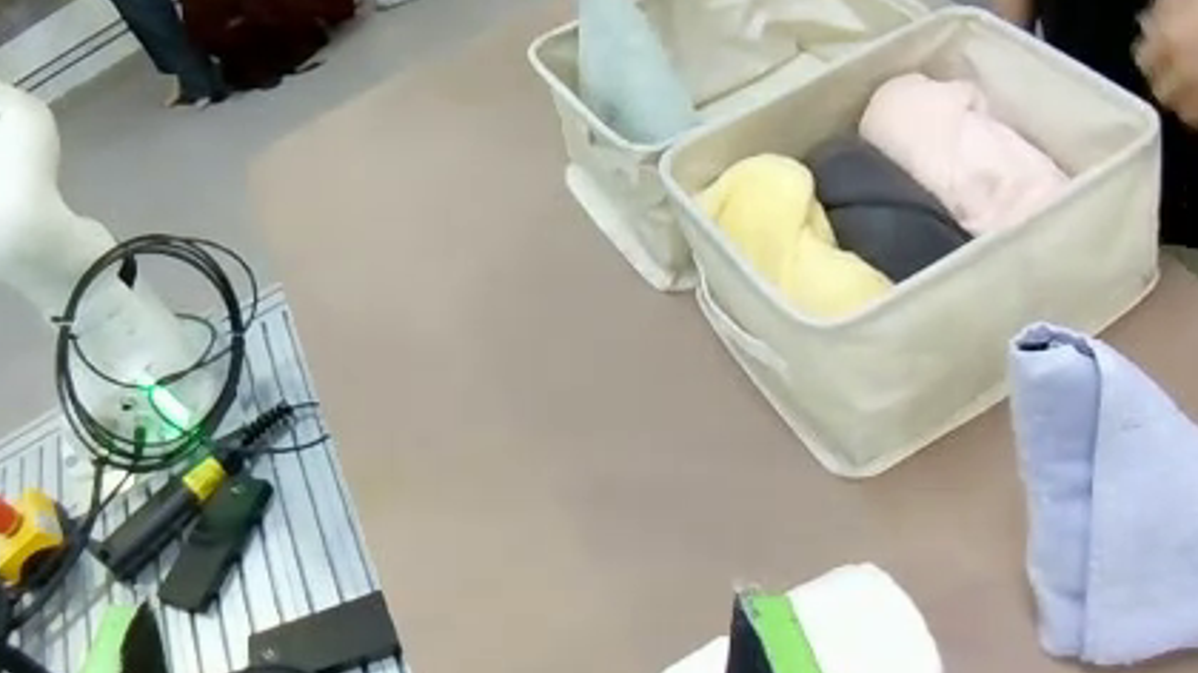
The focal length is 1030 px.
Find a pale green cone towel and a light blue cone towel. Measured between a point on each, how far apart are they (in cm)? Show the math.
Pale green cone towel: at (626, 44), depth ≈ 78.7 cm
Light blue cone towel: at (1156, 503), depth ≈ 39.5 cm
Gap across the image ≈ 35.5 cm
Depth gap = 78.7 - 39.5 = 39.2 cm
Total distance = √(gap across the image² + depth gap²) = √(35.5² + 39.2²) = 52.9 cm
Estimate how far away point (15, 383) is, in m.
2.82
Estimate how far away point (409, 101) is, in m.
1.16
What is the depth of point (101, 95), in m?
4.26
